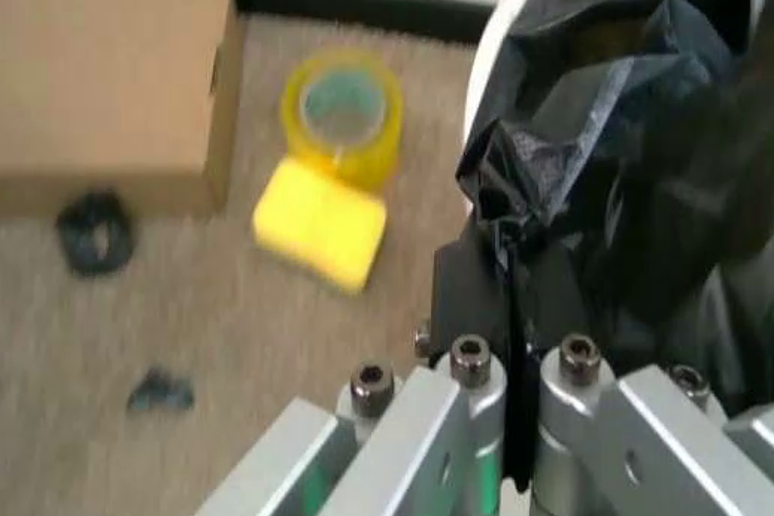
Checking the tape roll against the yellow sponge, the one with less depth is the yellow sponge.
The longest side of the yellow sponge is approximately 0.114 meters.
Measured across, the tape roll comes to 0.122 meters.
